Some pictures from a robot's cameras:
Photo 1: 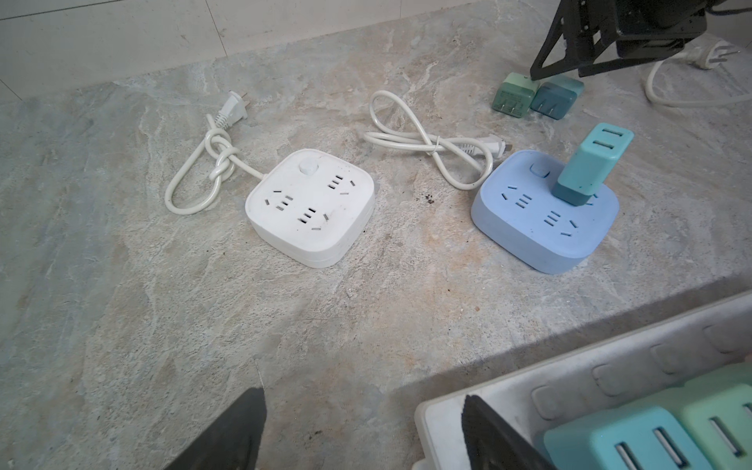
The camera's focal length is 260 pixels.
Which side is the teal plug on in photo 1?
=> right
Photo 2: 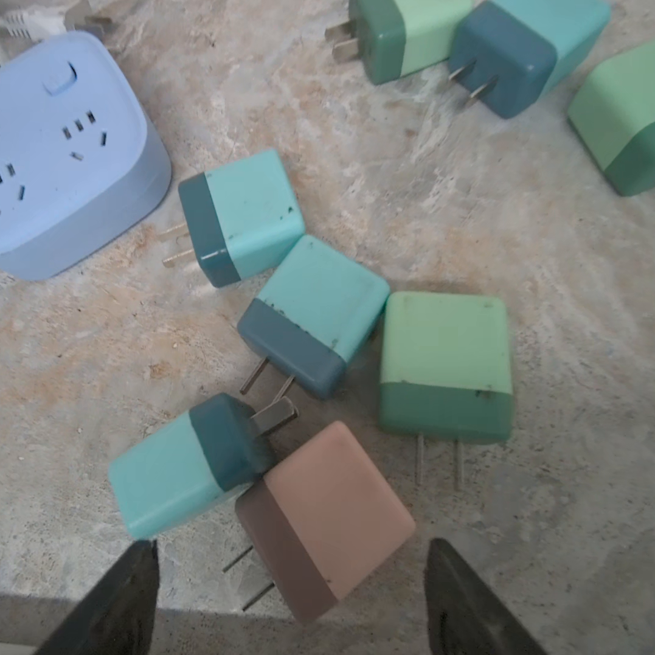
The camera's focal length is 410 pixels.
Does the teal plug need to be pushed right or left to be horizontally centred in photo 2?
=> right
